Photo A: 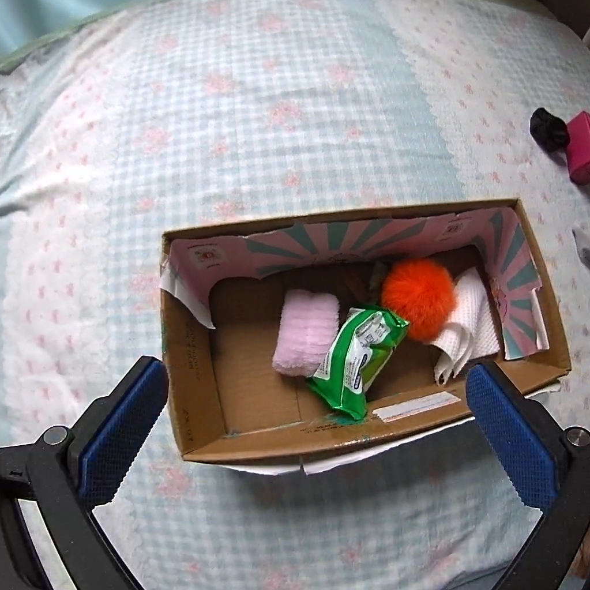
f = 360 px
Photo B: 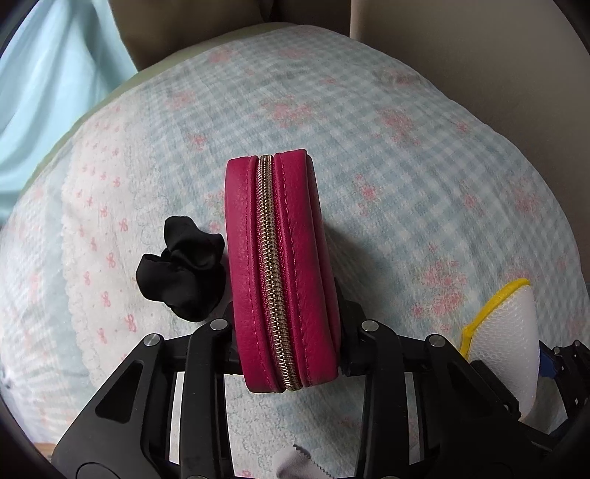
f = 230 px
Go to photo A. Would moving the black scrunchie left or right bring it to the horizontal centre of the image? Left
